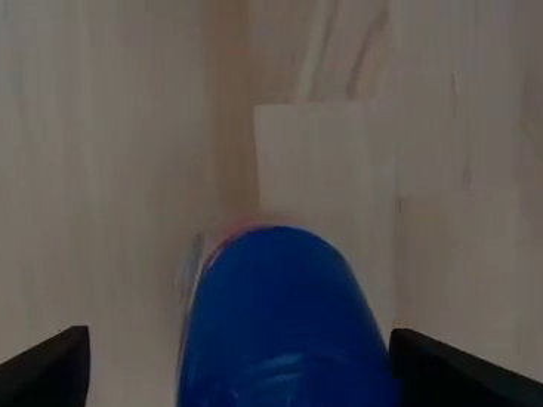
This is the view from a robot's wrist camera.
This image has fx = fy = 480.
Quick one: lateral offset from the jaws to the blue-lidded bottle seen at [284, 376]? -> 0.3 cm to the right.
Need depth of the blue-lidded bottle seen at [284, 376] from the camera. -> 8.0 cm.
